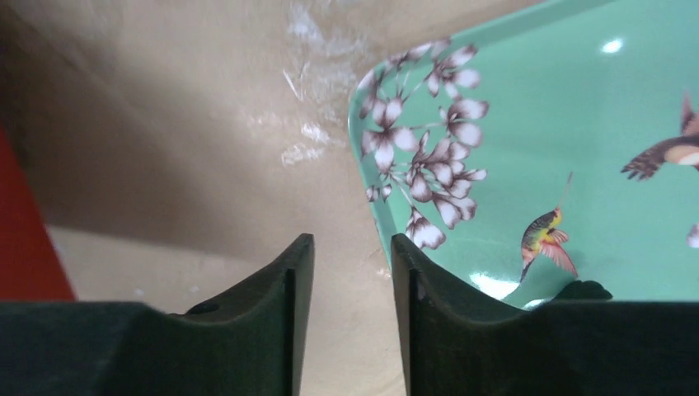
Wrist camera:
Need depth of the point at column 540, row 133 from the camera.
9.4 in

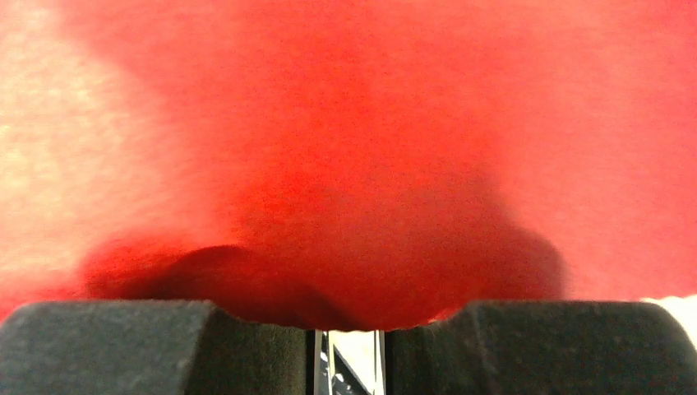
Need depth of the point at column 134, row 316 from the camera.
1.3 in

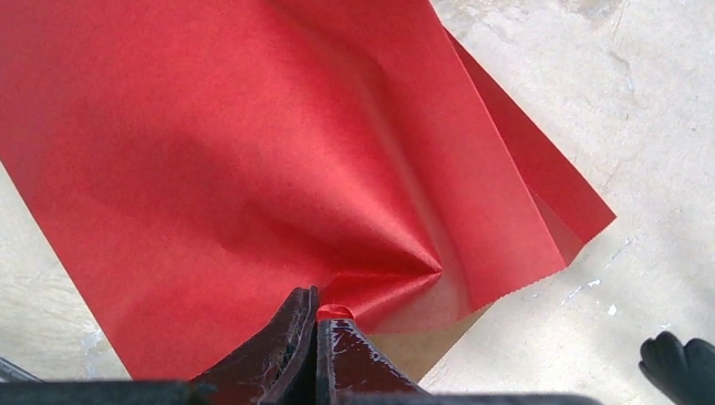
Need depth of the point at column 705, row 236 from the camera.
13.0 in

